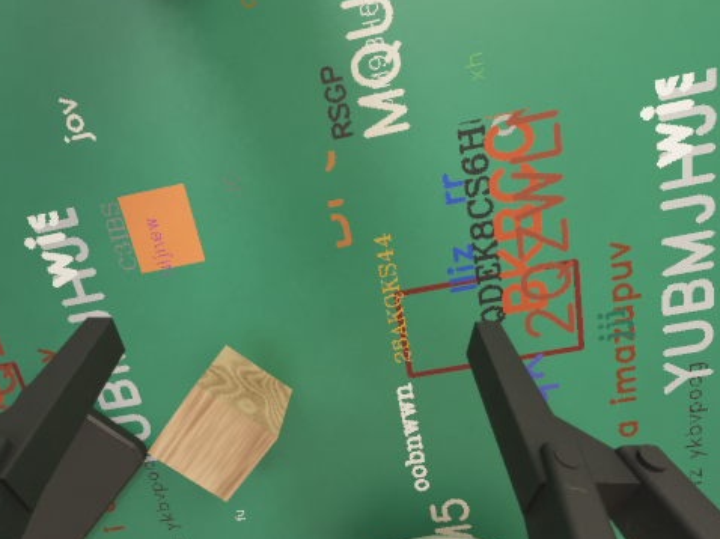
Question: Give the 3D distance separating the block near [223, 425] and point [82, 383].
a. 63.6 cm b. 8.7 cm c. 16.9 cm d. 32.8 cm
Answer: b. 8.7 cm

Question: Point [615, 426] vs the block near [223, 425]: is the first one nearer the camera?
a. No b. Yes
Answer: a. No

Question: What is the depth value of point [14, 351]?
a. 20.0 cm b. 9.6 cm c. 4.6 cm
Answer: a. 20.0 cm

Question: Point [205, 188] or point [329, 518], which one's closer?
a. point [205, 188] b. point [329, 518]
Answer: a. point [205, 188]

